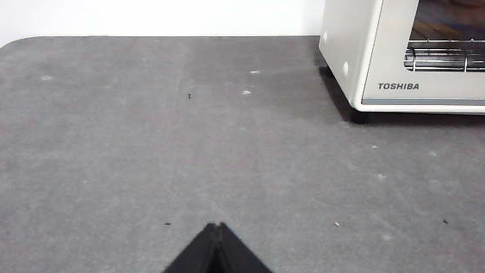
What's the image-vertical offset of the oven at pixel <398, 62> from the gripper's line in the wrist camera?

Up 0.9 inches.

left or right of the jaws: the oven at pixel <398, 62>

Right.

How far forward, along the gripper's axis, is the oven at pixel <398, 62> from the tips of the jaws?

11.4 inches.

